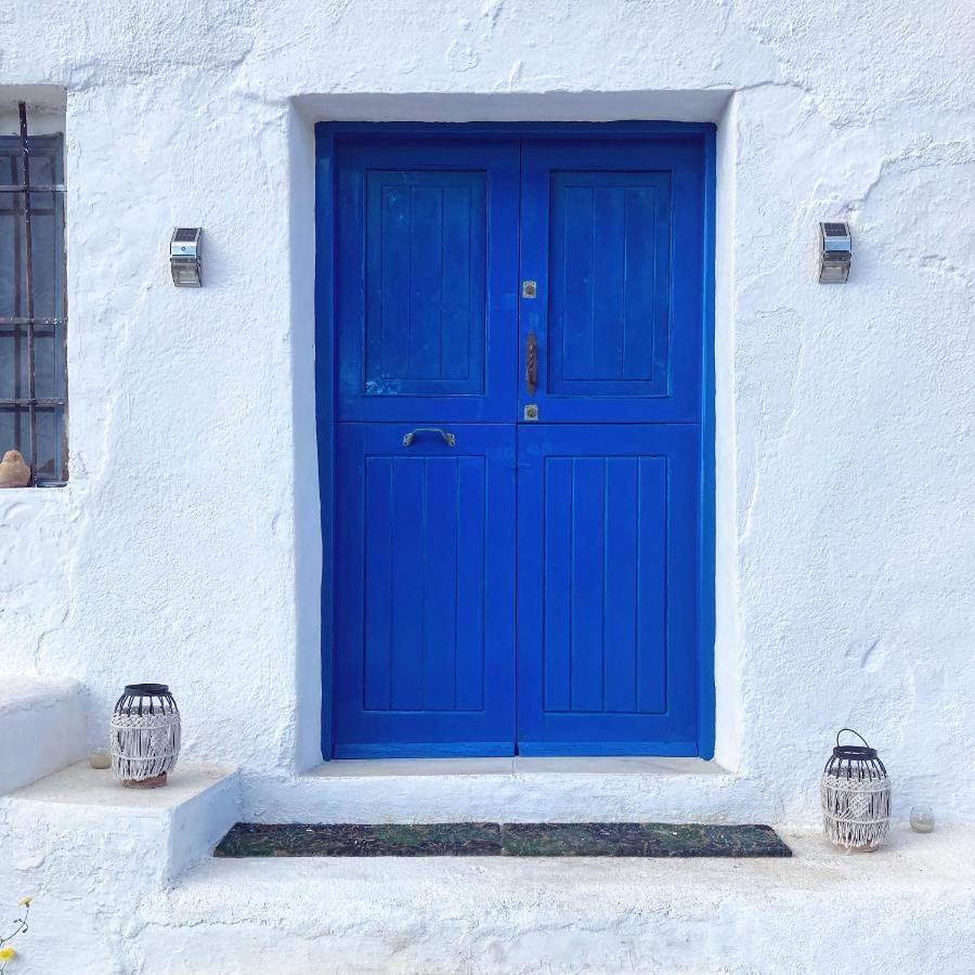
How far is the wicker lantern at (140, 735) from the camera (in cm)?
297.5
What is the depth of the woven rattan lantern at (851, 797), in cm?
295.5
